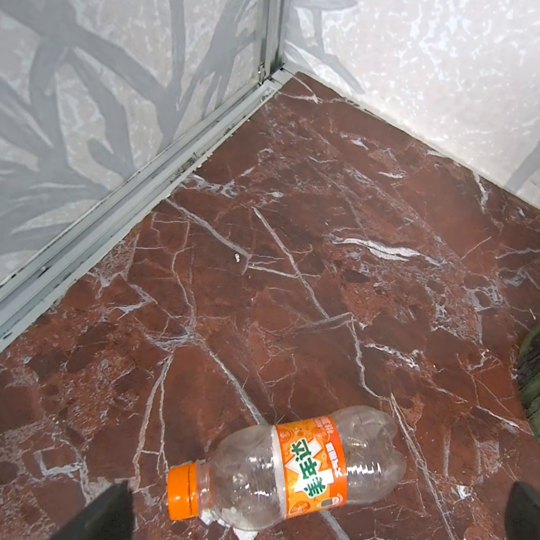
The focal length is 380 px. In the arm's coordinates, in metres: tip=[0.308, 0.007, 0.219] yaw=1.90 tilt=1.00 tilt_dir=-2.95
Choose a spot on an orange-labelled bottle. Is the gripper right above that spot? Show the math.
Orange-labelled bottle: pixel (282, 469)
Where the gripper would land: (258, 520)
Gap right in the picture ≈ 0.012 m
Gap up in the picture ≈ 0.026 m
Picture right, in the arm's axes = (cos(yaw), sin(yaw)) = (cos(1.90), sin(1.90)) = (-0.323, 0.946)
Picture up, in the arm's axes = (-sin(yaw), cos(yaw)) = (-0.946, -0.323)
Move = gap right × picture right + gap up × picture up = 0.012 × (-0.323, 0.946) + 0.026 × (-0.946, -0.323) = (-0.028, 0.003) m
New position = tip + move = (0.308, 0.007) + (-0.028, 0.003) = (0.280, 0.010) m
Length of the move = √((-0.028)² + 0.003²) = 0.028 m
Lined up (within 0.02 m)? 0.028 ≥ 0.02, so no
